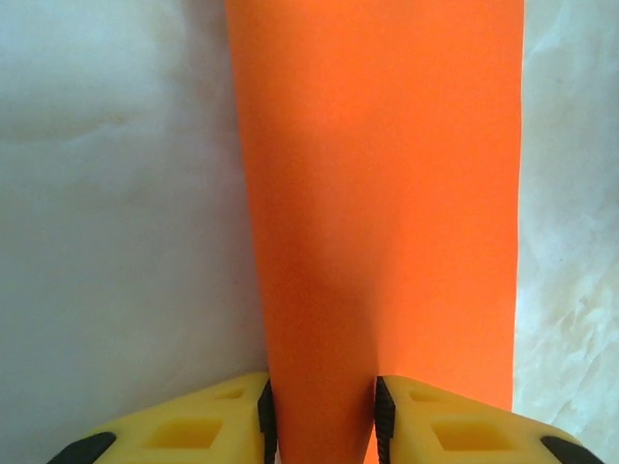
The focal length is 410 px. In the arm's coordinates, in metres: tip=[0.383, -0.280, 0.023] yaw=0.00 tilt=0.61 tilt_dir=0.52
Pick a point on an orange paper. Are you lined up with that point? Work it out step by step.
Orange paper: at (379, 99)
Where the gripper would land, going straight down: (327, 393)
Gap right in the image: about 0.011 m
Gap up in the image: about 0.065 m
Image right, in the arm's axes = (cos(yaw), sin(yaw)) = (cos(0.00), sin(0.00)) = (1.000, 0.000)
Image up, in the arm's axes = (-sin(yaw), cos(yaw)) = (0.000, 1.000)
Move = gap right * image right + gap up * image up = 0.011 * (1.000, 0.000) + 0.065 * (0.000, 1.000) = (0.011, 0.065) m
New position = tip + move = (0.383, -0.280) + (0.011, 0.065) = (0.394, -0.215) m
Length of the move = sqrt(0.011^2 + 0.065^2) = 0.066 m
Lined up (within 0.02 m)? 0.066 >= 0.02, so no
